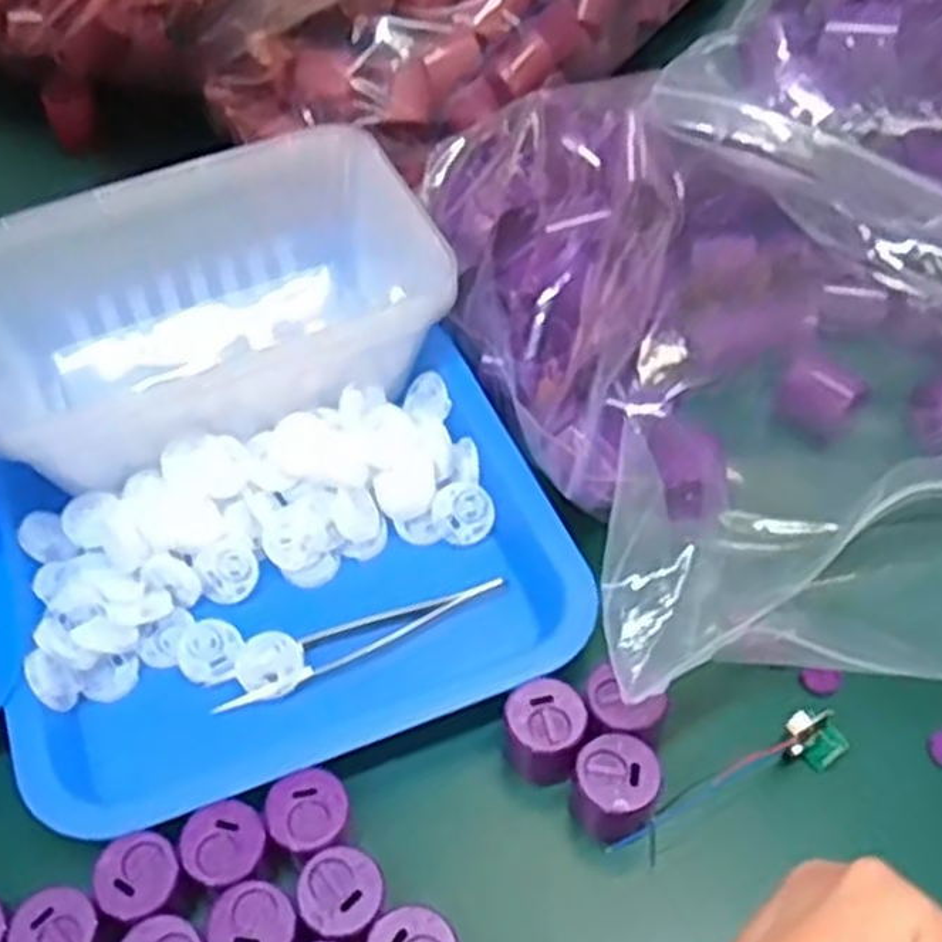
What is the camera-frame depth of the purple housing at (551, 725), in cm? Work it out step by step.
Opposite edges: (546, 678), (546, 785)
Real size parallel to the image plane ≈ 3.9 cm
Size in the image = 785 - 678 = 107 px
Focal length ≈ 1040 px
Depth = focal length · real size / size in the image = 1040 · 3.9 / 107 = 37.9 cm
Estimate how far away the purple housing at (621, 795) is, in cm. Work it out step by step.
Opposite edges: (612, 732), (612, 844)
Real size parallel to the image plane ≈ 3.9 cm
Size in the image = 844 - 732 = 112 px
Depth = focal length · real size / size in the image = 1040 · 3.9 / 112 = 36.2 cm
